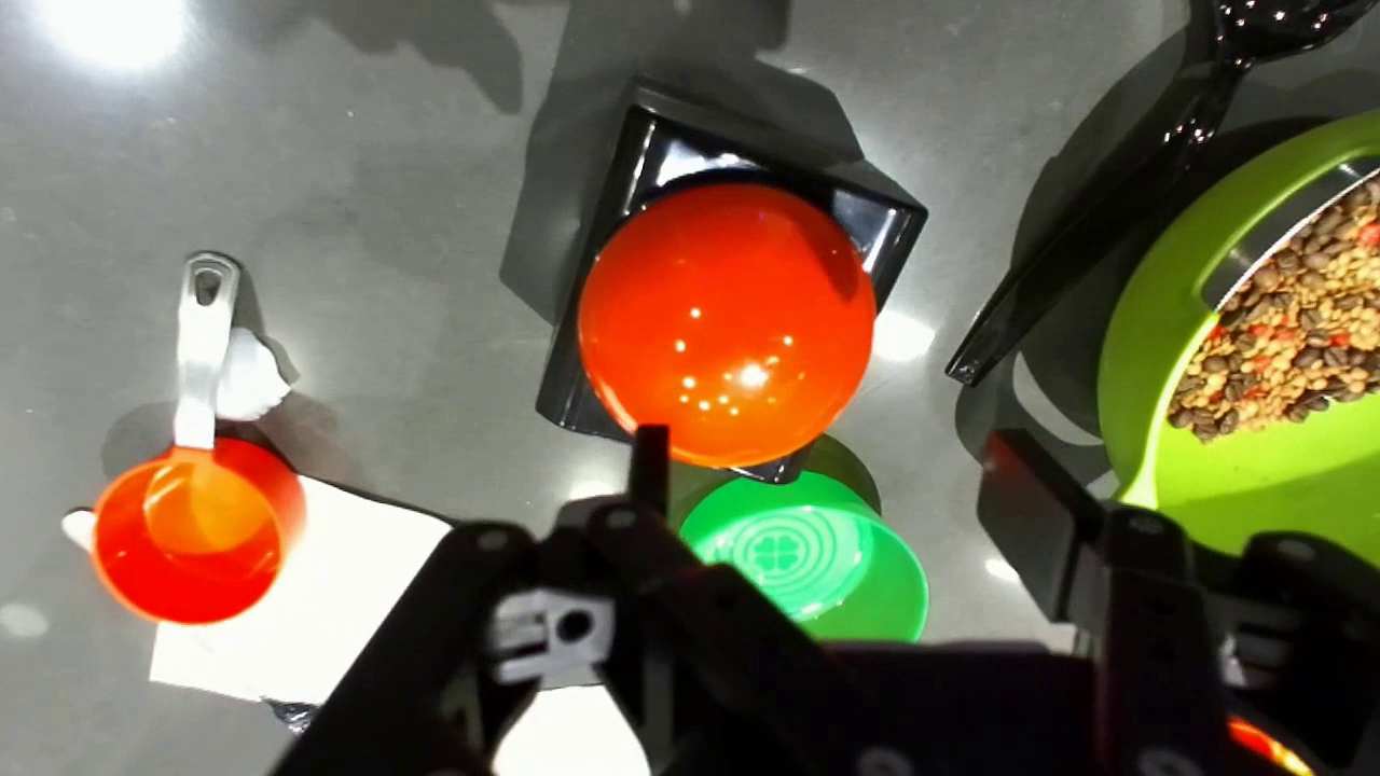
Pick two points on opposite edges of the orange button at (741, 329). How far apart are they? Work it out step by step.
Actual span ≈ 8.3 cm
Edges: (602, 251), (853, 392)
Span in pixels = sqrt((853 - 602)^2 + (392 - 251)^2) = 288 px
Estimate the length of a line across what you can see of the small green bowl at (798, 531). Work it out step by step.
Actual span ≈ 11.1 cm
Edges: (720, 486), (923, 626)
Span in pixels = sqrt((923 - 720)^2 + (626 - 486)^2) = 247 px
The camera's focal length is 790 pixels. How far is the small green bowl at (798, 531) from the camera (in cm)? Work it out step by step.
Depth = focal length * actual span / span in pixels = 790 * 11.1 / 247 = 35.5 cm
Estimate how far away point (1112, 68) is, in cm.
29.2
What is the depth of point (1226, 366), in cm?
33.4
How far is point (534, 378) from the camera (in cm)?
34.5
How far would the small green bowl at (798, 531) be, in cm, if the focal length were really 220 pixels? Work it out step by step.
Depth = focal length * actual span / span in pixels = 220 * 11.1 / 247 = 9.9 cm
